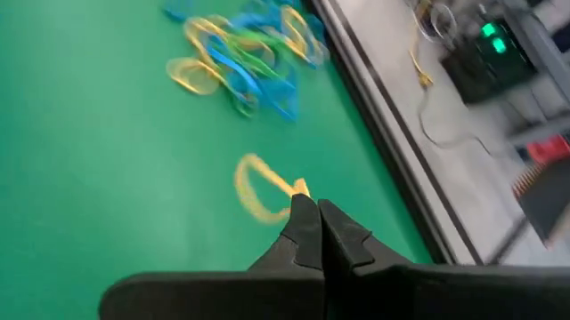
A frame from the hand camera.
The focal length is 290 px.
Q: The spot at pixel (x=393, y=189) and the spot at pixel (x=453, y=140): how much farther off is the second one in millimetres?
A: 1683 millimeters
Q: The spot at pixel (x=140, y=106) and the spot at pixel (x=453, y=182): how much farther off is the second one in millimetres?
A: 1609 millimeters
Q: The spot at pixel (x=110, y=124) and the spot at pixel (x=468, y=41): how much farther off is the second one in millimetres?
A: 2056 millimeters
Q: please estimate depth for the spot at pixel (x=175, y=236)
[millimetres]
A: 213 millimeters
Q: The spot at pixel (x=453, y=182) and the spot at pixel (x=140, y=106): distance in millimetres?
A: 2003 millimeters
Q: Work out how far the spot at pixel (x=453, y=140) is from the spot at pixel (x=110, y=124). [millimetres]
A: 2224 millimeters
